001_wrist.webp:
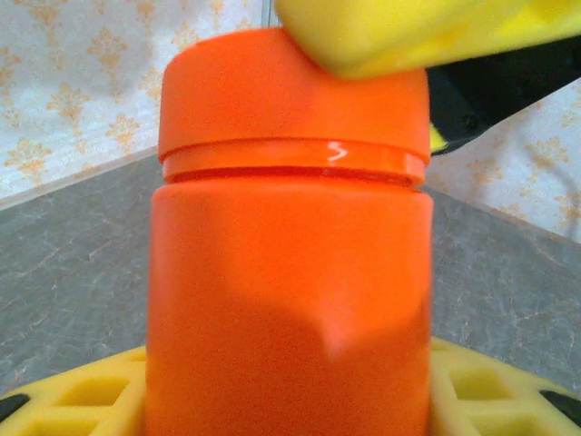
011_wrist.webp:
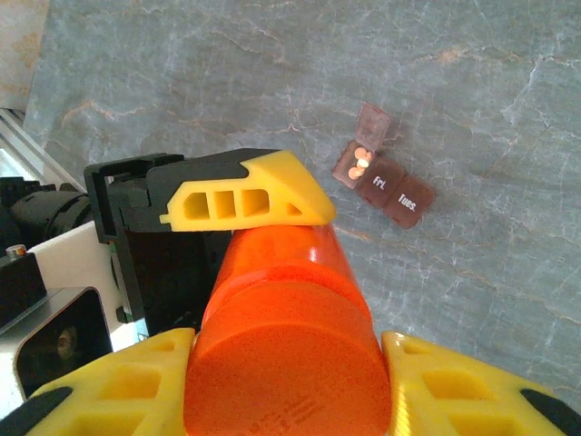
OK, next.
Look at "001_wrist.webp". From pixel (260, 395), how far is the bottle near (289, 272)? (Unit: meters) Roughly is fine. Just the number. 0.02
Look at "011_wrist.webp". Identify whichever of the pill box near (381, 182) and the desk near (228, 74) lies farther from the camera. desk
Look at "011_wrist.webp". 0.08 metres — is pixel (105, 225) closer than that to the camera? no
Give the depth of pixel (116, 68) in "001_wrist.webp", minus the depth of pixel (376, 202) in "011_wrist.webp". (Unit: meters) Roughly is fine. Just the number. 0.23
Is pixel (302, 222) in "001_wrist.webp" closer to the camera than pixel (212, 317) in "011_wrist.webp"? yes
